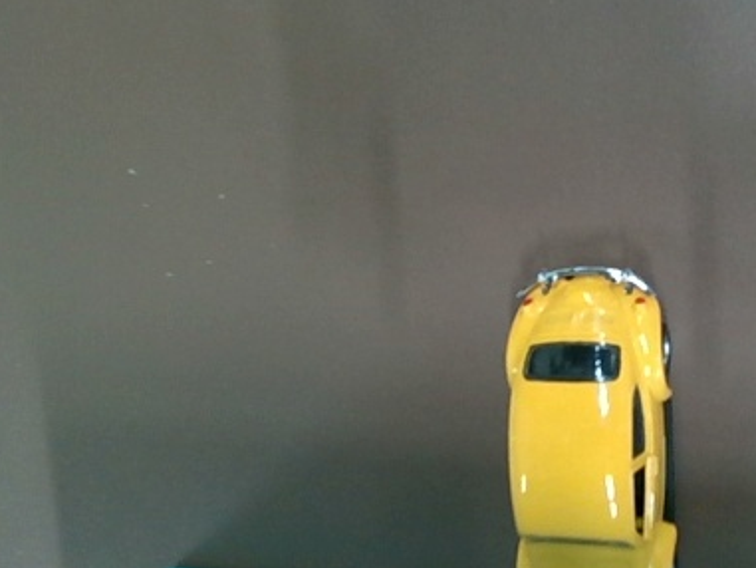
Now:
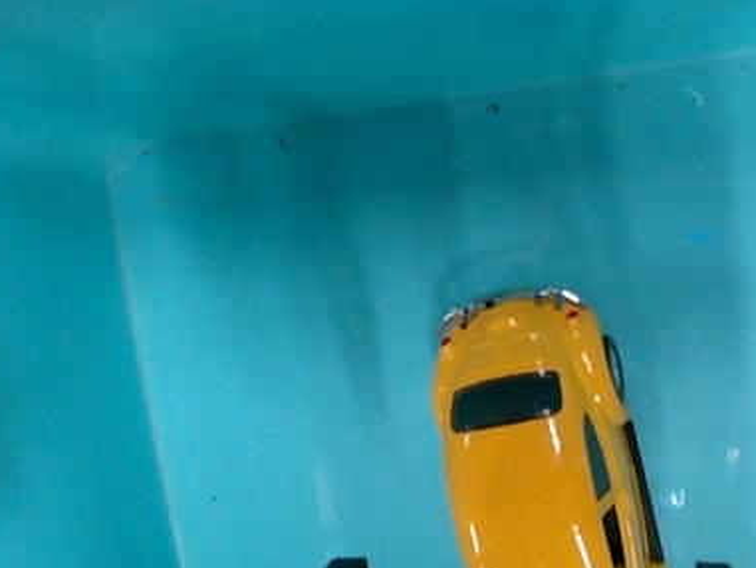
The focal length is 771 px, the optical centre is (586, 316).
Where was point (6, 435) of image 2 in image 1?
out of view
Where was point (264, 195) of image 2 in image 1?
out of view
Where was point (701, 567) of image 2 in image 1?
on the gripper
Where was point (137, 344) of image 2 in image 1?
out of view
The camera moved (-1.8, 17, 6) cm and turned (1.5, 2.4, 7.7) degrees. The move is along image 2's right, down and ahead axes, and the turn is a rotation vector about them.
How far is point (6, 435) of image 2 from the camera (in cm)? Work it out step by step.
Match in image 1: out of view, so can't triangulate
Depth ≈ 18.2 cm
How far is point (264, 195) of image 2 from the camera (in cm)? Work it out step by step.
Match in image 1: out of view, so can't triangulate
Depth ≈ 20.9 cm
